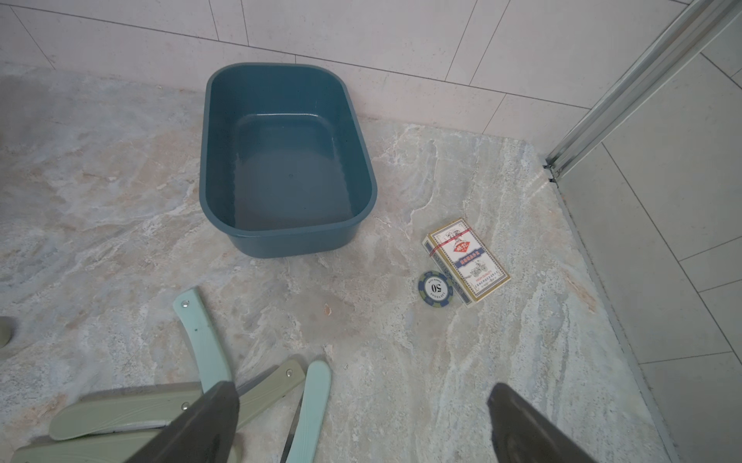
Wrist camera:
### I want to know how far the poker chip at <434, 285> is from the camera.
Somewhere near 295 mm.

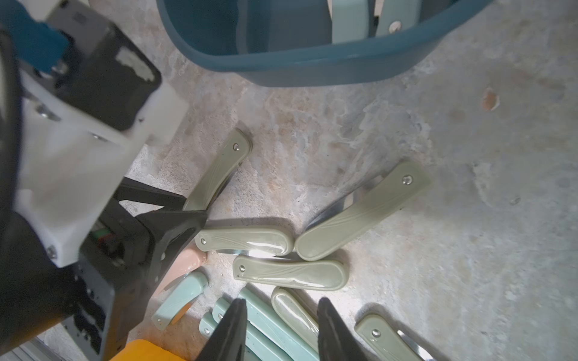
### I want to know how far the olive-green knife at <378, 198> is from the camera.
Somewhere near 139 mm.

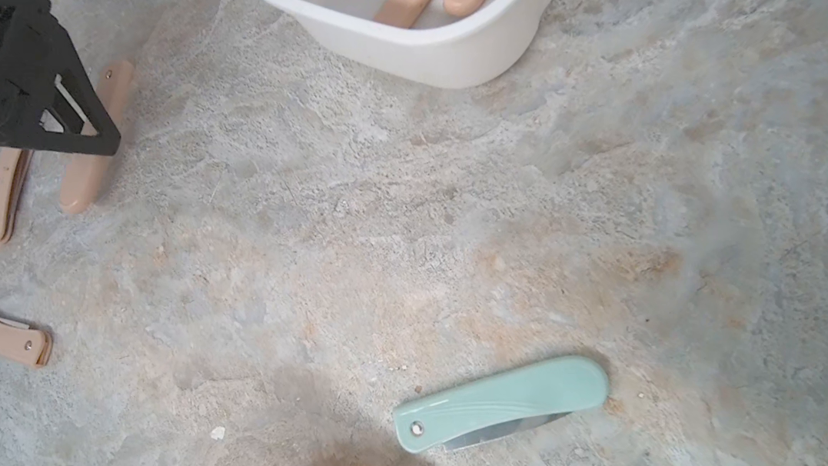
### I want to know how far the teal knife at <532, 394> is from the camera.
Somewhere near 232 mm.

